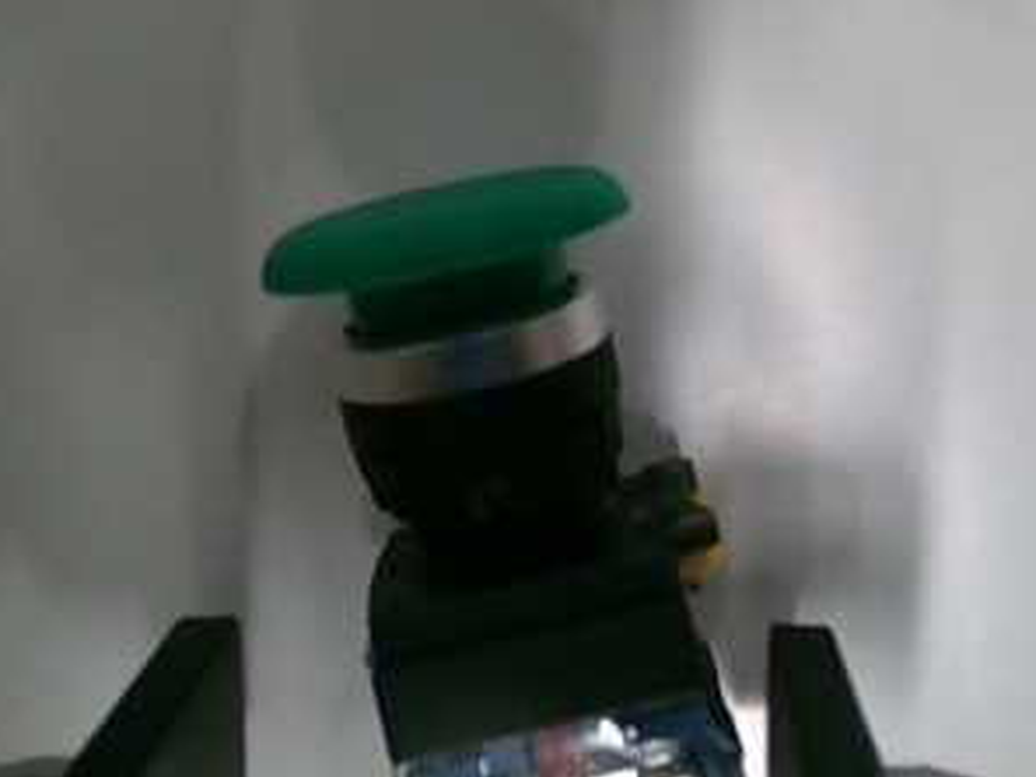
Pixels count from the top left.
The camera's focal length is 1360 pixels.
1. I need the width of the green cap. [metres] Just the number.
0.015
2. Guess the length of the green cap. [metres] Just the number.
0.034
